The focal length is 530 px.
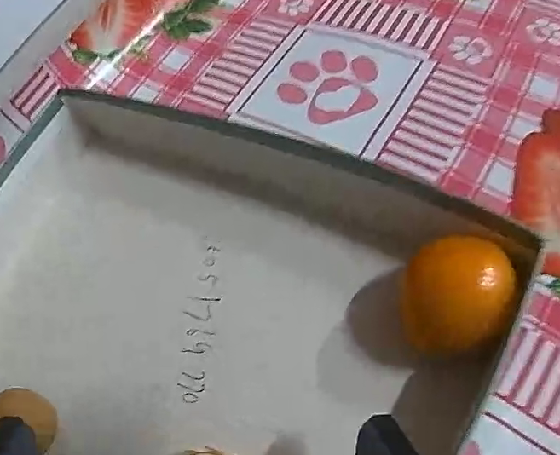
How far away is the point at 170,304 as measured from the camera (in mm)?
191

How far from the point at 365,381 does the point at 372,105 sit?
0.12 metres

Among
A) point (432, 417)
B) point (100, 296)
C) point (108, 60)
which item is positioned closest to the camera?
point (432, 417)

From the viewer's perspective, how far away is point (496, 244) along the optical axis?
0.14 meters

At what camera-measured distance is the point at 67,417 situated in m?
0.18

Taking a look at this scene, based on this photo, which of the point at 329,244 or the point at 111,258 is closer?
the point at 329,244

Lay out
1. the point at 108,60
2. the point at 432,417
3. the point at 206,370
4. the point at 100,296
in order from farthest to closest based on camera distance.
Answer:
the point at 108,60 → the point at 100,296 → the point at 206,370 → the point at 432,417

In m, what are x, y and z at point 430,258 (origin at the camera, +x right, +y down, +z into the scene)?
(0.042, 0.008, 0.141)

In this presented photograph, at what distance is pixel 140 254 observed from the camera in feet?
0.67

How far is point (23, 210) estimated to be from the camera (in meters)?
0.23

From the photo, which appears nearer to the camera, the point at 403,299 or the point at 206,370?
the point at 403,299

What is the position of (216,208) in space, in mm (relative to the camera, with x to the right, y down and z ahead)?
(-25, -8, 206)

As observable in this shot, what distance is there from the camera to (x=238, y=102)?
240 mm

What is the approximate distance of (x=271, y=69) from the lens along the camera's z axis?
0.25 m

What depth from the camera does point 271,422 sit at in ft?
0.52

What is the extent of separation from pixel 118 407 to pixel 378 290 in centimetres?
10.1

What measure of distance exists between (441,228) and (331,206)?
0.04 meters

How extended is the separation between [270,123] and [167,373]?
116 millimetres

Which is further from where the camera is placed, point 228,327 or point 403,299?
point 228,327

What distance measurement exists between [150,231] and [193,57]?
10.8 cm

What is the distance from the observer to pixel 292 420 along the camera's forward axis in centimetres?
15.8

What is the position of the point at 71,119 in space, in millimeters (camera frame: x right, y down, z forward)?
(-97, -54, 232)

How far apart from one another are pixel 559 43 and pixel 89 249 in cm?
23.4
